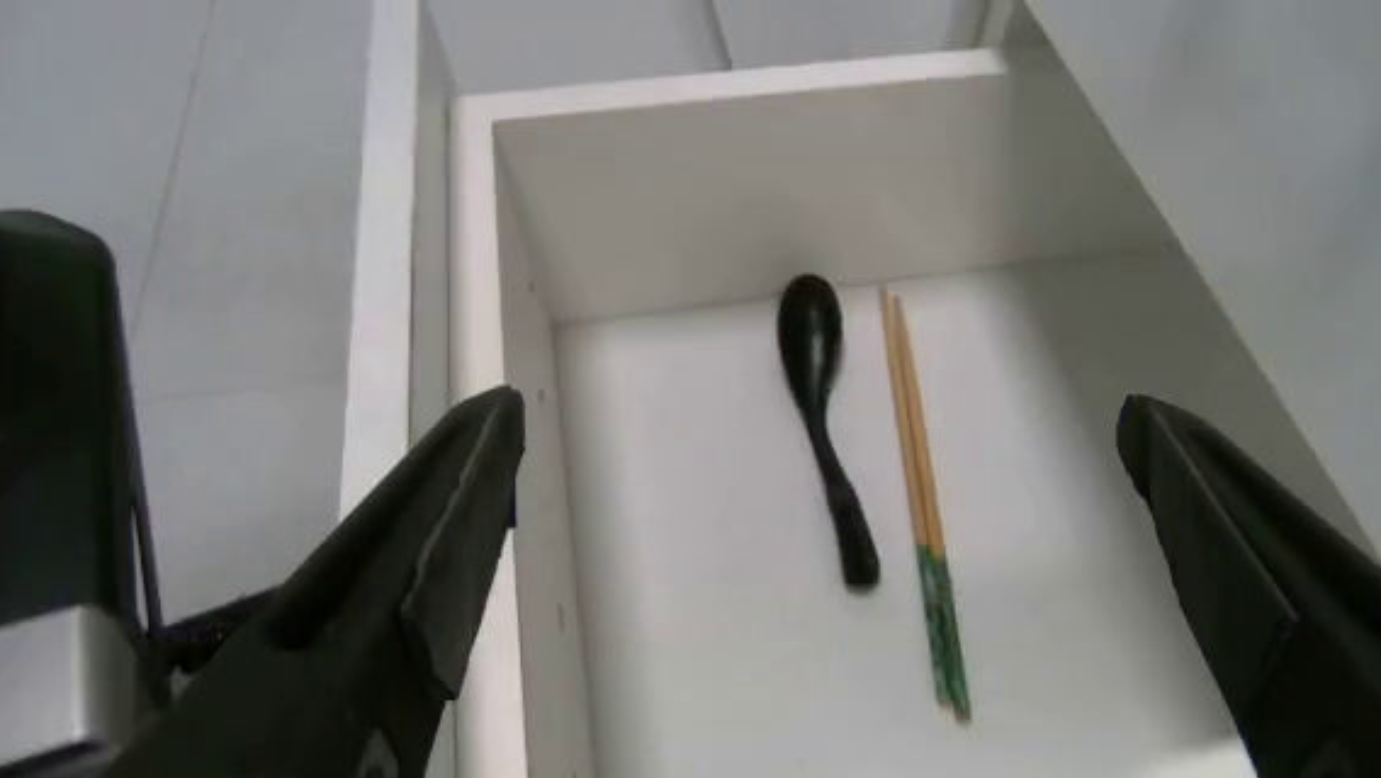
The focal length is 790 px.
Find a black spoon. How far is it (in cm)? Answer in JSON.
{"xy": [810, 307], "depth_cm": 41.1}
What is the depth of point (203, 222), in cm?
95.1
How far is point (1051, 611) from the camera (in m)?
0.36
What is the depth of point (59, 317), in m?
0.34
